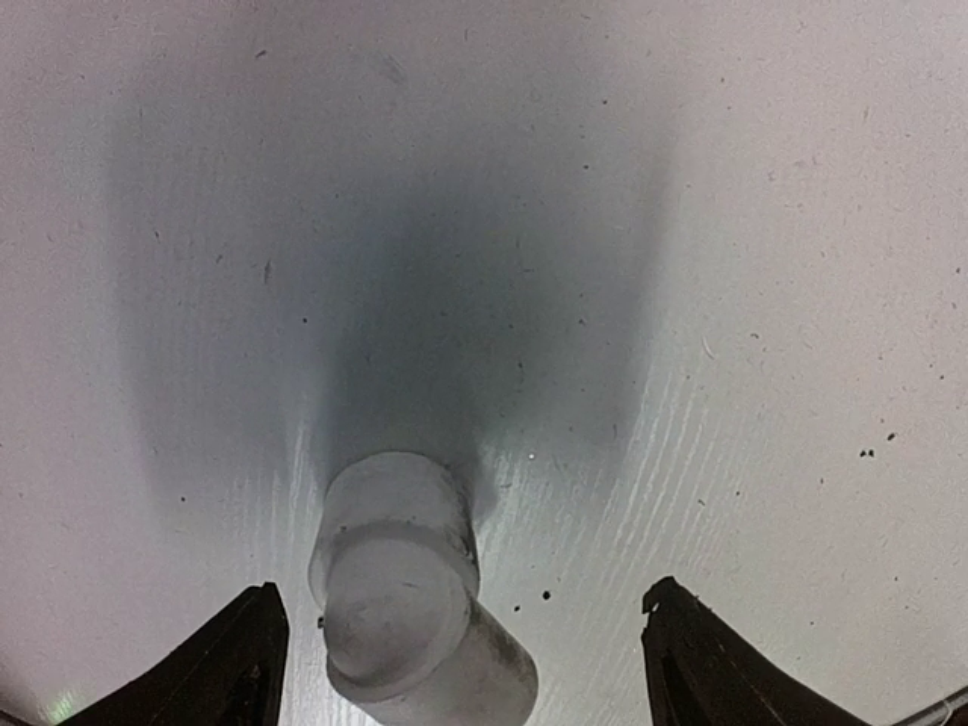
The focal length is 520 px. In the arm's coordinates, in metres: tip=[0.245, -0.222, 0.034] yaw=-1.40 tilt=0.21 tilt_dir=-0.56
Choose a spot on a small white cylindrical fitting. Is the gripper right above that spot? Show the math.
Small white cylindrical fitting: pixel (406, 593)
Going straight down, the gripper lands at: (473, 614)
Offset right in the image ~ -0.013 m
Offset up in the image ~ 0.012 m
Image right, in the arm's axes = (cos(yaw), sin(yaw)) = (cos(-1.40), sin(-1.40)) = (0.170, -0.985)
Image up, in the arm's axes = (-sin(yaw), cos(yaw)) = (0.985, 0.170)
Move = offset right * image right + offset up * image up = -0.013 * (0.170, -0.985) + 0.012 * (0.985, 0.170) = (0.010, 0.015) m
Target = tip + move = (0.245, -0.222) + (0.010, 0.015) = (0.255, -0.207) m
Distance to move = sqrt(0.010**2 + 0.015**2) = 0.018 m
Lined up (within 0.02 m)? 0.018 < 0.02, so yes
